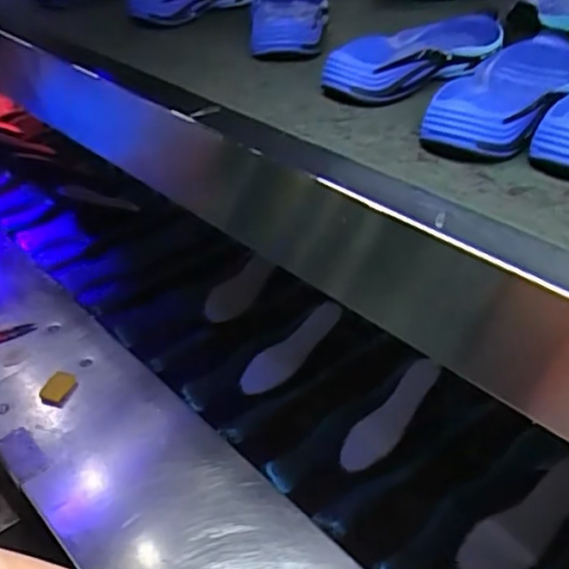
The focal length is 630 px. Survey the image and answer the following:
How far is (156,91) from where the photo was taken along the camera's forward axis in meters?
0.634

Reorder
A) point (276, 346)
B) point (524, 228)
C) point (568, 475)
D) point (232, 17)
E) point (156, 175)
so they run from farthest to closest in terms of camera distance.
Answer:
1. point (276, 346)
2. point (232, 17)
3. point (568, 475)
4. point (156, 175)
5. point (524, 228)

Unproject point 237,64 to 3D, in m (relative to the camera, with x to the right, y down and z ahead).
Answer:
(-0.053, -0.232, 0.705)

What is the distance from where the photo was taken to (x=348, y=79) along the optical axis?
58.1cm

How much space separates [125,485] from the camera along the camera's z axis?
30.08 inches

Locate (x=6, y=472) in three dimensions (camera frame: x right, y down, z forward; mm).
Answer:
(-365, 246, 776)

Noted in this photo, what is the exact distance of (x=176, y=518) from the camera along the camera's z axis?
2.343ft

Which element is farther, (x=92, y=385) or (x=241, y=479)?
(x=92, y=385)

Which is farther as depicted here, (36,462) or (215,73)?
(36,462)

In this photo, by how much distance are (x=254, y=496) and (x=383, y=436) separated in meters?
0.203

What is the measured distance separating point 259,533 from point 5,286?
0.672m

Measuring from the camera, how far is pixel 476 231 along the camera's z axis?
408 mm

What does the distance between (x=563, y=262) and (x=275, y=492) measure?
0.481 metres

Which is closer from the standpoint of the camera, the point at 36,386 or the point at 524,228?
the point at 524,228

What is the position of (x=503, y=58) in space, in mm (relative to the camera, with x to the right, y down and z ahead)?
(196, -202, 627)

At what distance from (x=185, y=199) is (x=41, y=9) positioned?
46.9 centimetres

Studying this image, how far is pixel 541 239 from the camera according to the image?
40.6 centimetres

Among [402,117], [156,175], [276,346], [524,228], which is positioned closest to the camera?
[524,228]

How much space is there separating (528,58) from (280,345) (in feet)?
1.720

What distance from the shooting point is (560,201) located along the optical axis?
0.456m

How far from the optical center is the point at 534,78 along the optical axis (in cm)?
59.8

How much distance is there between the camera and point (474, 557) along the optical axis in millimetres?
717

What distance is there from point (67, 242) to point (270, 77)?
2.386ft
